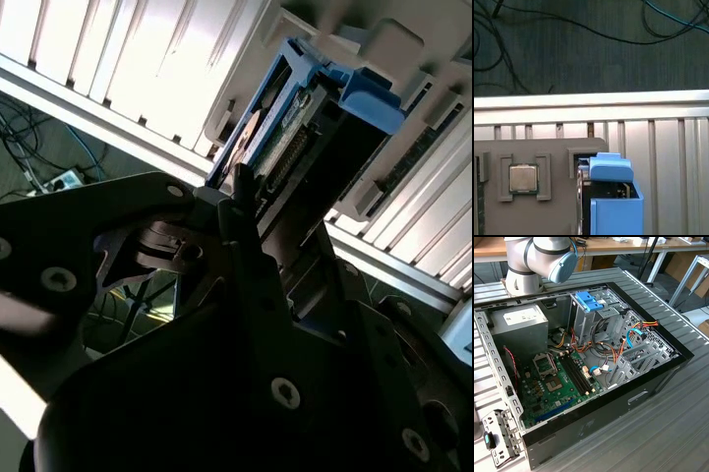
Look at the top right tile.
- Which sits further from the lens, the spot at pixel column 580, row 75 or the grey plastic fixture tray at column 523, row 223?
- The spot at pixel column 580, row 75.
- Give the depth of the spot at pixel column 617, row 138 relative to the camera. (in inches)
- 16.7in.
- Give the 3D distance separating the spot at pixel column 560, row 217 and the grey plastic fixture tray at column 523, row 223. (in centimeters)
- 4.7cm.
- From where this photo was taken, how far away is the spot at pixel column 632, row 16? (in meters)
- 1.308m.
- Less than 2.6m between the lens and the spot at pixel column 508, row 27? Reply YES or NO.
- YES.
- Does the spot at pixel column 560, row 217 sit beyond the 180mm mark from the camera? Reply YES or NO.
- YES.
